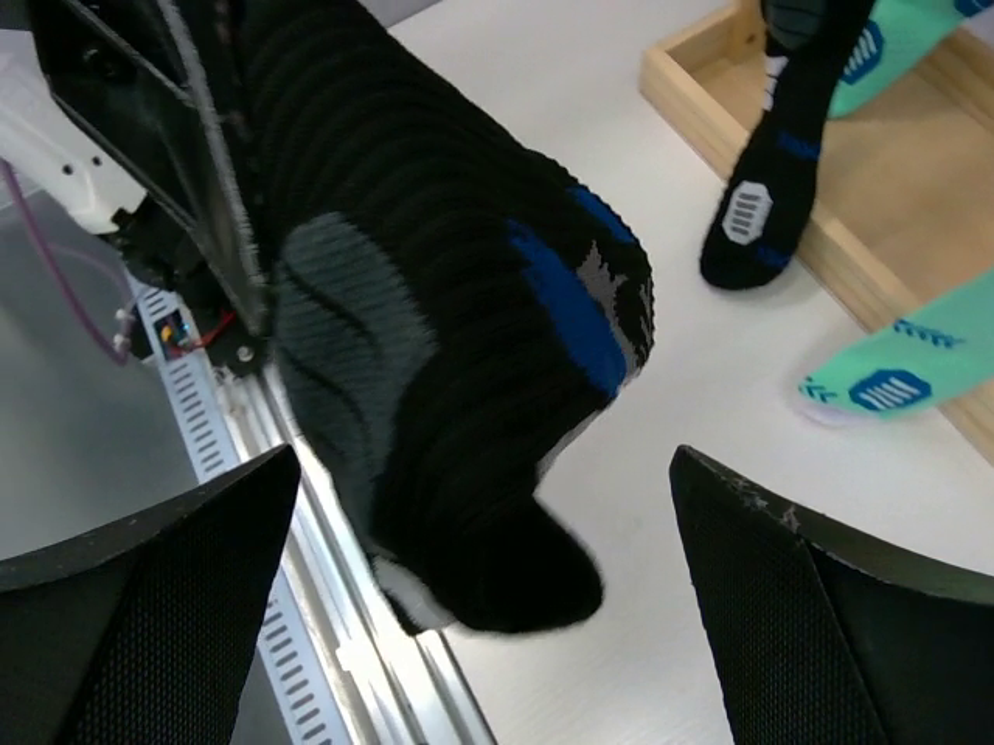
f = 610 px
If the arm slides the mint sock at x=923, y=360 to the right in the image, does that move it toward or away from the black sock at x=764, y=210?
Away from.
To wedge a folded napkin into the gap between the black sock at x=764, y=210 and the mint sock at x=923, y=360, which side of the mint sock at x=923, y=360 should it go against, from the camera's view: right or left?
Left.
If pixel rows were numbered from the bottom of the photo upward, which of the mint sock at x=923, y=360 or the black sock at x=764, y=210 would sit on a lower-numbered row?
The mint sock.
